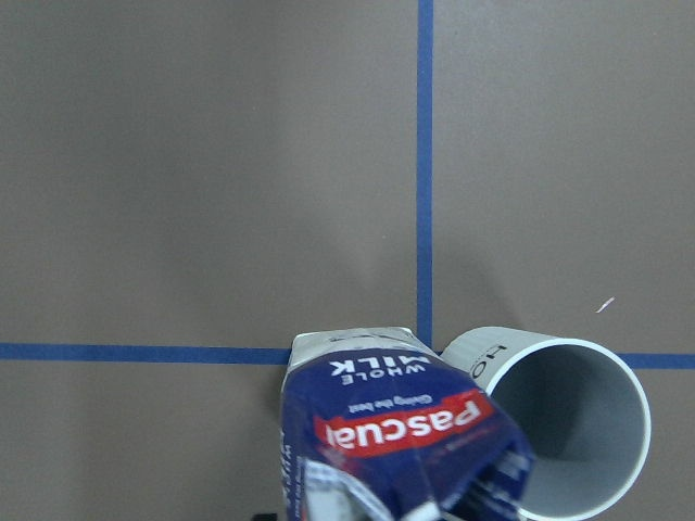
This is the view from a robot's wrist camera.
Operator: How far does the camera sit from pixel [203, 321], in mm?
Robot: roughly 309 mm
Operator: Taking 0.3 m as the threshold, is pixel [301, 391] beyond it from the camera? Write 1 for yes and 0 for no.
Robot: 0
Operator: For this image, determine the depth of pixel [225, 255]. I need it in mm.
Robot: roughly 311 mm
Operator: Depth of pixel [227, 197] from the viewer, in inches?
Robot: roughly 12.3 in
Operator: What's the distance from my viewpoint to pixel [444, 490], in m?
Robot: roughly 0.136 m
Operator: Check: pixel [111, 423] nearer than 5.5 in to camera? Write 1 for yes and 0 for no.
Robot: 0
